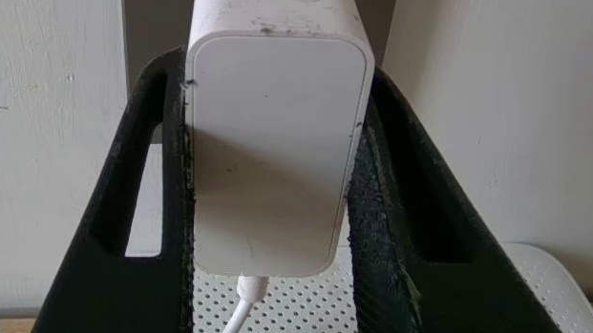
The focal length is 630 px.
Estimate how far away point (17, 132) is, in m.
0.231
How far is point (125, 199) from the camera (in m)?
0.090
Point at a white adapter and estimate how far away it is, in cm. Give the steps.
Location: (279, 65)
Edge pixels: (186, 98), (367, 102)
Span in pixels = sqrt((367 - 186)^2 + (102 - 98)^2) = 181 px
Actual span: about 2.8 cm
Distance = focal length * actual span / span in pixels = 630 * 2.8 / 181 = 9.7 cm
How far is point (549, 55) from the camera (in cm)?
21.9
